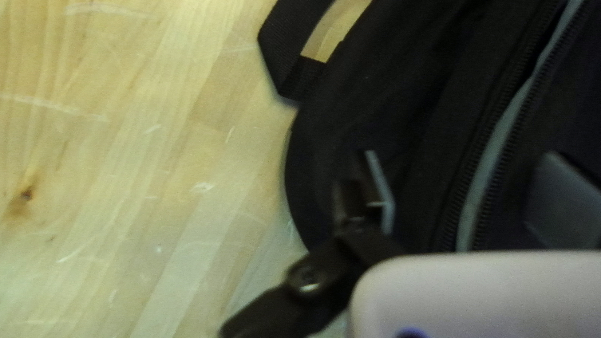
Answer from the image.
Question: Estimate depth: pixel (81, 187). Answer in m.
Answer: 0.189 meters, roughly.

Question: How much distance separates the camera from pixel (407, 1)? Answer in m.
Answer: Looks like 0.233 meters.

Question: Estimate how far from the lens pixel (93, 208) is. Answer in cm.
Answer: Around 19.6 centimeters.

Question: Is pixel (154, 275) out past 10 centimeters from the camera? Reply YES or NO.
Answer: YES

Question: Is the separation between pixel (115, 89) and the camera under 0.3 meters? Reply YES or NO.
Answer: YES

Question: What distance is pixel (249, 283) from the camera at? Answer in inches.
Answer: 10.8 inches or so.

